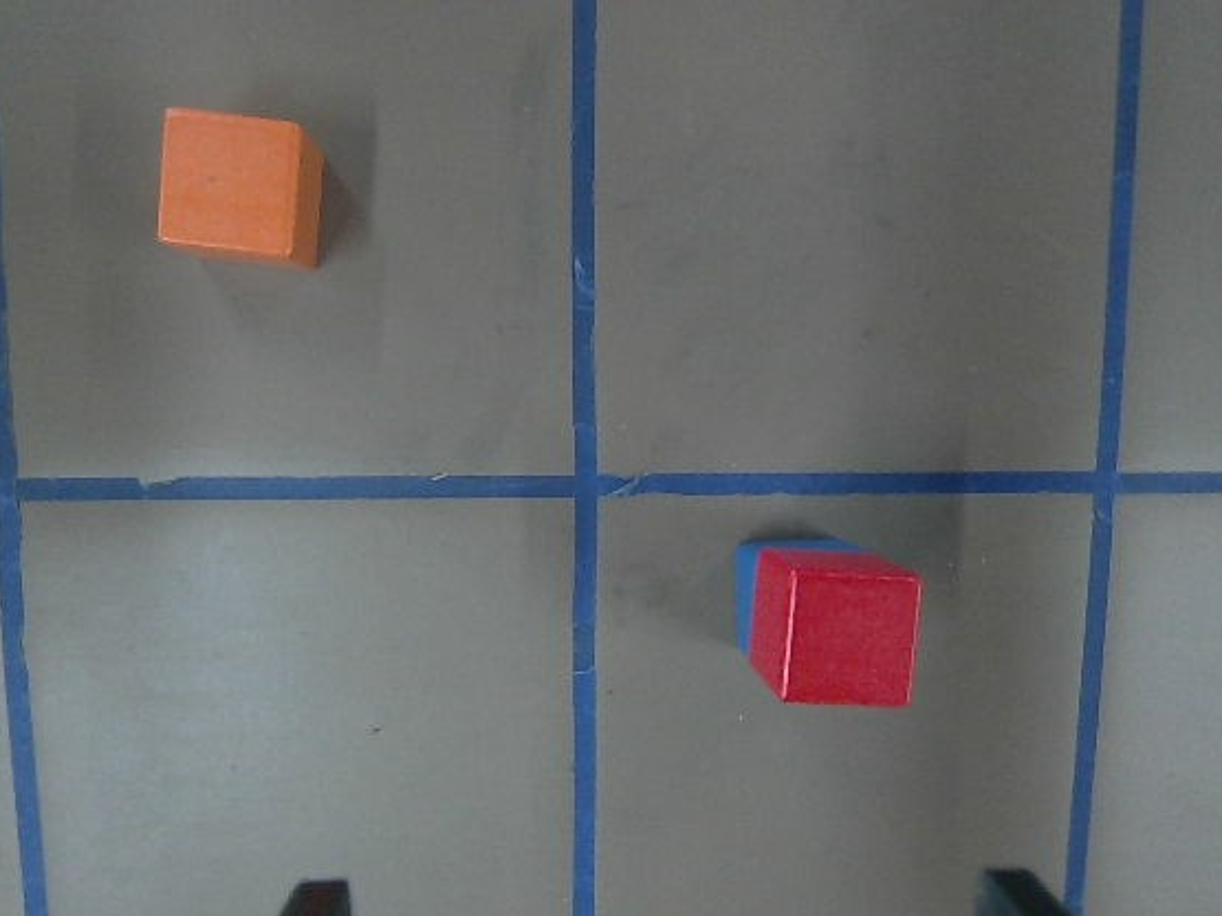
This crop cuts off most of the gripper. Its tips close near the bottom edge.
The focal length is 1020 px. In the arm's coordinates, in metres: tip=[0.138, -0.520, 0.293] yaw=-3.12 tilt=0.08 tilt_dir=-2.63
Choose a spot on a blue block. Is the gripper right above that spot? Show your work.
Blue block: pixel (745, 589)
Going straight down, the gripper lands at: (563, 611)
Error right in the picture ≈ 0.077 m
Error up in the picture ≈ 0.011 m
Picture right, in the arm's axes = (cos(yaw), sin(yaw)) = (cos(-3.12), sin(-3.12)) = (-1.000, -0.022)
Picture up, in the arm's axes = (-sin(yaw), cos(yaw)) = (0.022, -1.000)
Move = error right * picture right + error up * picture up = 0.077 * (-1.000, -0.022) + 0.011 * (0.022, -1.000) = (-0.077, -0.013) m
New position = tip + move = (0.138, -0.520) + (-0.077, -0.013) = (0.061, -0.533) m
Distance to move = sqrt((-0.077)^2 + (-0.013)^2) = 0.078 m
Lined up (within 0.02 m)? 0.078 >= 0.02, so no
